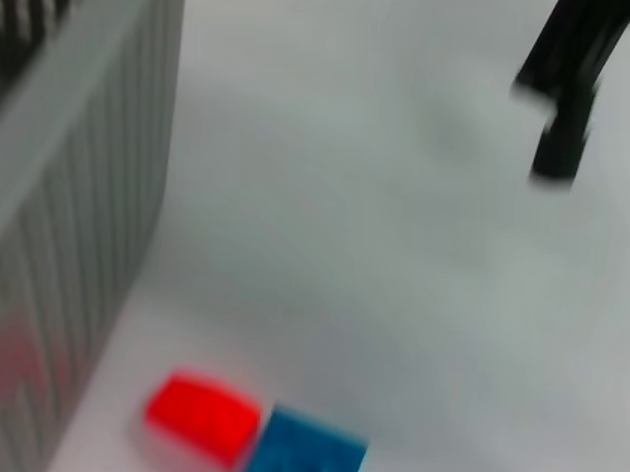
[INFO] measured depth of pixel <289, 429>: 28.0 cm
[INFO] measured depth of pixel <11, 418>: 20.0 cm
[INFO] measured depth of pixel <247, 328>: 30.8 cm
[INFO] measured depth of pixel <26, 421>: 21.4 cm
[INFO] measured depth of pixel <308, 361>: 30.5 cm
